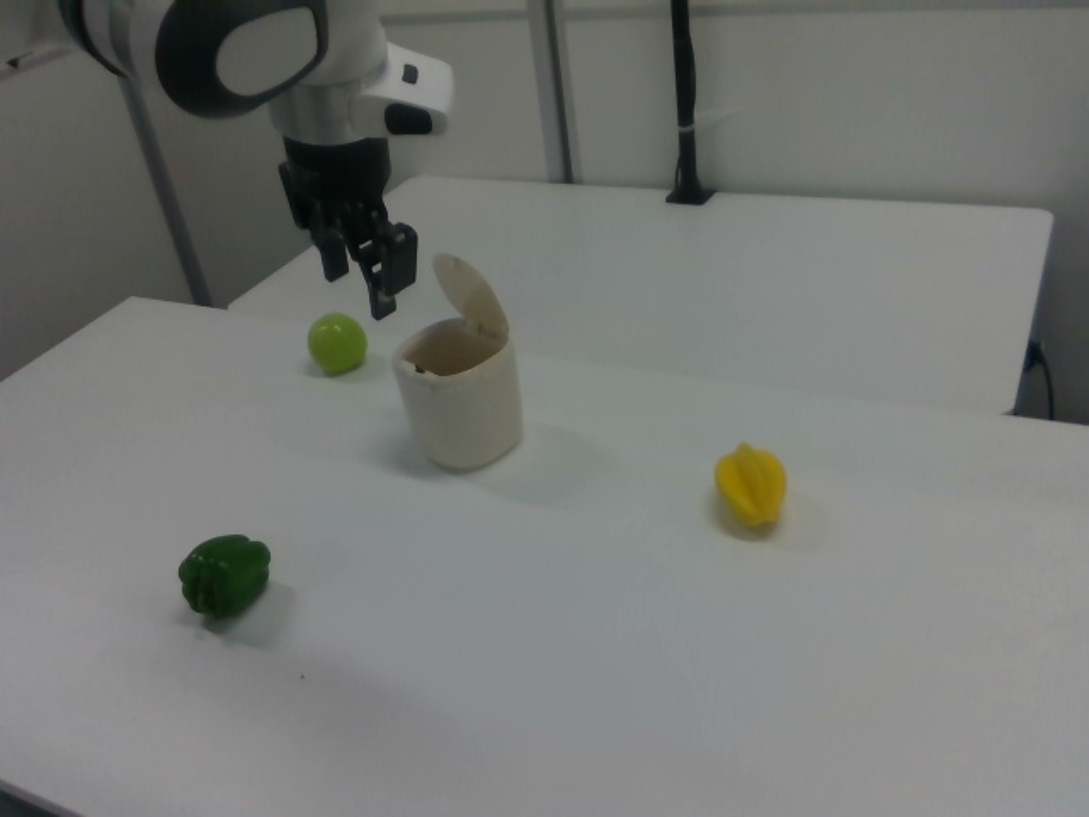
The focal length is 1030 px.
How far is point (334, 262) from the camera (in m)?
0.880
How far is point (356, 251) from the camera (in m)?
0.799
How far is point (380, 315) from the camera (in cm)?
85.1
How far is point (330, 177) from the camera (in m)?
0.741
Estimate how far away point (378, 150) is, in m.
0.748
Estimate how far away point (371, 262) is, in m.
0.810
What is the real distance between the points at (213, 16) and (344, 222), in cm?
22.8
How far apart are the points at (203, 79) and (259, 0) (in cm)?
5.5
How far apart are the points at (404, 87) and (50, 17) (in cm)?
21.9
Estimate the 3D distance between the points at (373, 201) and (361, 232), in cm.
2.9
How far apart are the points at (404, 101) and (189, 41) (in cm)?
16.2
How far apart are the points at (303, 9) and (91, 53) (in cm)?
14.6
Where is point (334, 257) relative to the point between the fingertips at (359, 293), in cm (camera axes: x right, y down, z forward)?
-2.2, -3.0, 0.0
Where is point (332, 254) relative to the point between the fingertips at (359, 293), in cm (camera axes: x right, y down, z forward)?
-2.2, -3.3, -0.4
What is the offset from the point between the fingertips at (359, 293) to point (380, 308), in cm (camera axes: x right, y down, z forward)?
2.2, 1.6, -3.0
